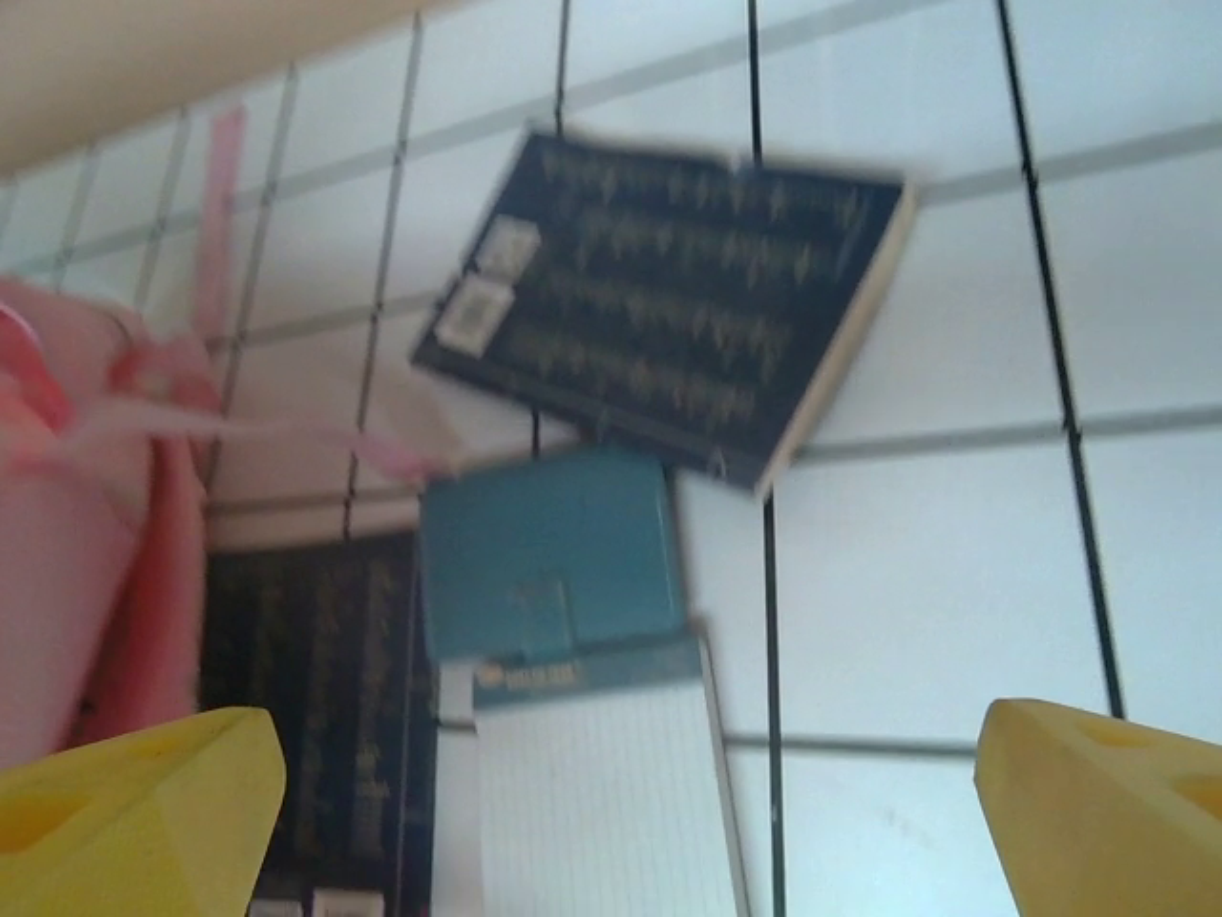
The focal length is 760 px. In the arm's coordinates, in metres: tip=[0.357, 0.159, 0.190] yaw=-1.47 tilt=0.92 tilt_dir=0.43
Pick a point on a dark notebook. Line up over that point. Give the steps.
Dark notebook: at (669, 297)
Going straight down, the gripper lands at: (842, 762)
Error right in the image ≈ -0.042 m
Error up in the image ≈ 0.172 m
Image right, in the arm's axes = (cos(yaw), sin(yaw)) = (cos(-1.47), sin(-1.47)) = (0.101, -0.995)
Image up, in the arm's axes = (-sin(yaw), cos(yaw)) = (0.995, 0.101)
Move = error right × image right + error up × image up = -0.042 × (0.101, -0.995) + 0.172 × (0.995, 0.101) = (0.167, 0.059) m
Goal = tip + move = (0.357, 0.159) + (0.167, 0.059) = (0.524, 0.218) m
Distance to move = √(0.167² + 0.059²) = 0.177 m
Lined up before the move (within 0.02 m)? 0.177 ≥ 0.02, so no
